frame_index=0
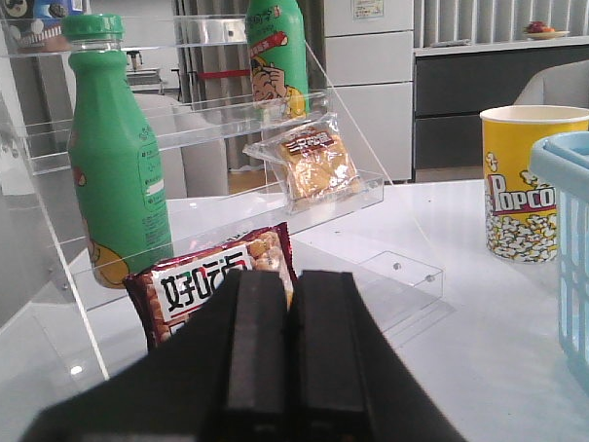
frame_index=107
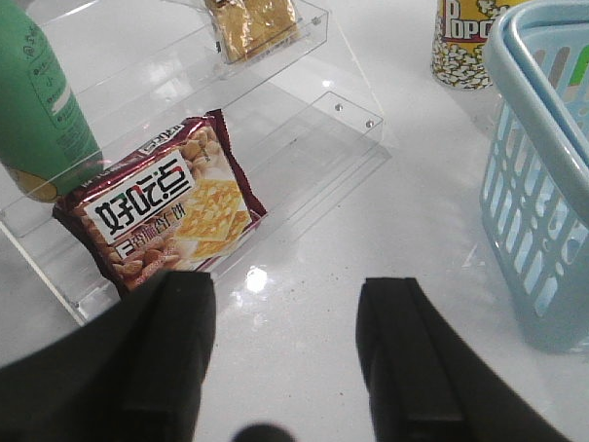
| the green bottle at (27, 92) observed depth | 0.293m |
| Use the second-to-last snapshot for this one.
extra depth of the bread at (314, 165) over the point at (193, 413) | 0.434m |
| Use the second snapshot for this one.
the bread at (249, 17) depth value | 0.423m |
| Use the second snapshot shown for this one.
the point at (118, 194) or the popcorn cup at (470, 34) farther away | the popcorn cup at (470, 34) |
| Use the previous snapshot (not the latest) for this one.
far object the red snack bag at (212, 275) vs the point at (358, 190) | the point at (358, 190) |
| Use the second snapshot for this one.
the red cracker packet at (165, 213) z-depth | 0.369m |
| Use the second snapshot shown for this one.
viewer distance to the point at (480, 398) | 0.076m |
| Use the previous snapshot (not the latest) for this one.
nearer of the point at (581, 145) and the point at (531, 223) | the point at (581, 145) |
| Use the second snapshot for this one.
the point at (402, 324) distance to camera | 0.096m |
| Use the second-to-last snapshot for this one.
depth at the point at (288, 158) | 0.491m |
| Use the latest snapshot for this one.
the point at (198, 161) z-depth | 0.375m |
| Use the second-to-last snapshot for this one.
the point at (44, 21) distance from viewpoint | 0.423m |
